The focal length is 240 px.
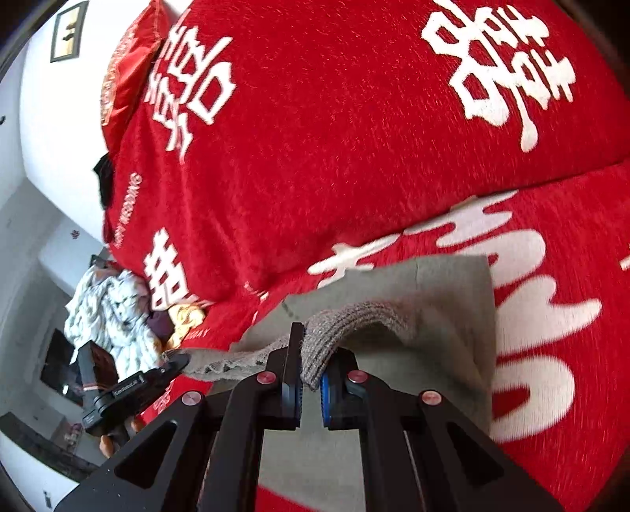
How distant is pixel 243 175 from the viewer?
0.321m

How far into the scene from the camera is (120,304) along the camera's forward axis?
722mm

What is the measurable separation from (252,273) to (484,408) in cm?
41.3

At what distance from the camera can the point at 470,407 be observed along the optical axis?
0.385 ft

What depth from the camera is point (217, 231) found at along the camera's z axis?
41.6cm

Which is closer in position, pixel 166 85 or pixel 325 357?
pixel 325 357

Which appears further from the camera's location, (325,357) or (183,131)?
(183,131)

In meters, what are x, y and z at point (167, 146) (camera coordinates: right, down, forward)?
(-0.279, -0.242, 0.374)

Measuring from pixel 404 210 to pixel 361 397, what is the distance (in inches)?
8.96

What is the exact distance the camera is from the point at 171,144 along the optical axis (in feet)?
1.202

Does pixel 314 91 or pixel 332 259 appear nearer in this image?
pixel 314 91

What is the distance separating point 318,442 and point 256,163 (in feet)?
1.107

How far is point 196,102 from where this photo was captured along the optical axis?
276 millimetres

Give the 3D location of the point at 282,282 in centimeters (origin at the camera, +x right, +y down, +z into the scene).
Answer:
(-5.2, 2.8, 48.0)

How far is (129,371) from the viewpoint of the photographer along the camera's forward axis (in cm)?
66.2

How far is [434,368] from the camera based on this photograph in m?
0.149

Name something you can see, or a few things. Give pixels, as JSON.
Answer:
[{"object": "white wall", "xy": [51, 130]}]

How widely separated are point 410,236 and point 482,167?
0.467 feet
